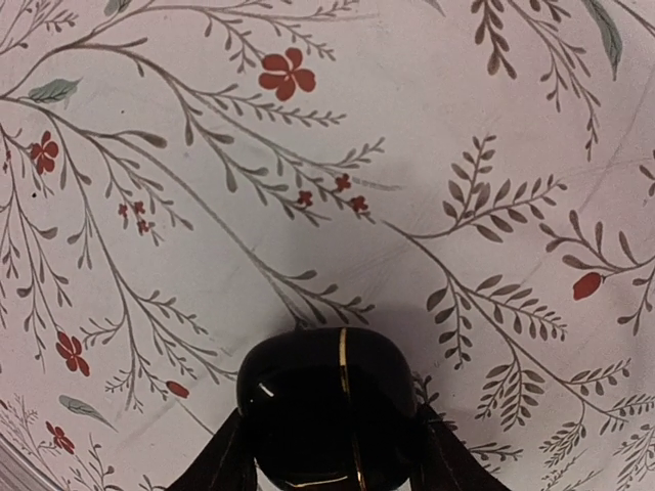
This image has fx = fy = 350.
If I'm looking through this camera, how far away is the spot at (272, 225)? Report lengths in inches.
3.4 inches
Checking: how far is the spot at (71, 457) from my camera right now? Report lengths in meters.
0.117 meters
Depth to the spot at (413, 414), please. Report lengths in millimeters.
77 millimeters
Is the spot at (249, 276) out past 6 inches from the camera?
no
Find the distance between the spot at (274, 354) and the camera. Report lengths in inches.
3.1 inches
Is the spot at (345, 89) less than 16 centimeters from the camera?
yes
